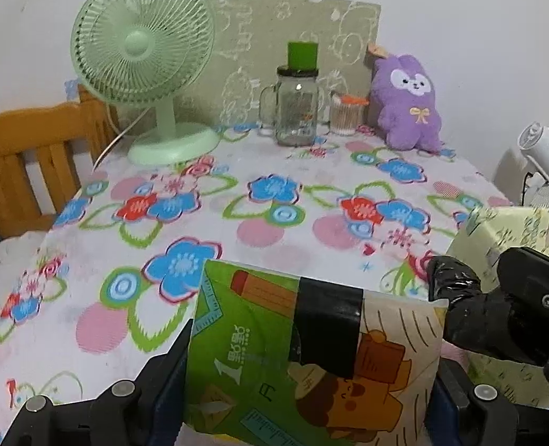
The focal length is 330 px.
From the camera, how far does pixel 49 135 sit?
0.59 meters

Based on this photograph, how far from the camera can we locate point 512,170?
30.97 inches

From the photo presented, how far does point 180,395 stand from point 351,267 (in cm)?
25.8

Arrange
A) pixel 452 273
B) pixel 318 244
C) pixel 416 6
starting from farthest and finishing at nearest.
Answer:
pixel 416 6 > pixel 318 244 > pixel 452 273

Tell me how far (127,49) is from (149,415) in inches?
17.44

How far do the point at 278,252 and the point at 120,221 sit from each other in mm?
213

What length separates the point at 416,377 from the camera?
0.237ft

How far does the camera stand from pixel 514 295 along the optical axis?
0.10 meters

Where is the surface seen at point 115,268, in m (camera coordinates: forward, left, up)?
(0.315, 0.170, -0.047)

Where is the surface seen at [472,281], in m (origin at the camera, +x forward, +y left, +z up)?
(0.153, -0.108, -0.031)

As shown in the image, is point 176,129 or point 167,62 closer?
point 167,62

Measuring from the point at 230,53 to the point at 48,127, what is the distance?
438 millimetres

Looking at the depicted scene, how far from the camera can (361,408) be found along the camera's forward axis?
0.07 metres

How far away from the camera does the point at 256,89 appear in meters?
0.64

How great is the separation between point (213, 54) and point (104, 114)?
0.25 m

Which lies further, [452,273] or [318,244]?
[318,244]

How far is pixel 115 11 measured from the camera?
333 millimetres

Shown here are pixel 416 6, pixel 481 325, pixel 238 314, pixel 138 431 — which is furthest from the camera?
pixel 416 6

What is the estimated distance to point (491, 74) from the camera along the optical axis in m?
0.62

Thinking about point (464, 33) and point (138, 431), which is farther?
point (464, 33)

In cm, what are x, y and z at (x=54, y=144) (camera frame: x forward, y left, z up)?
(61.1, 51.1, 18.6)

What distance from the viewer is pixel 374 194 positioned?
0.44m

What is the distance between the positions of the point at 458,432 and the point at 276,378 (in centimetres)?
4.9
